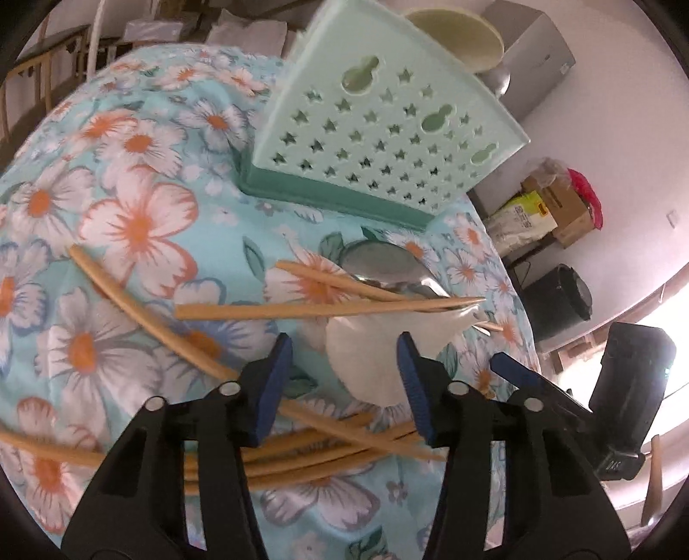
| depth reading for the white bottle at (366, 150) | Not visible. |
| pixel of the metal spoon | (379, 262) |
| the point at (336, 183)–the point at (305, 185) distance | 2 cm. |
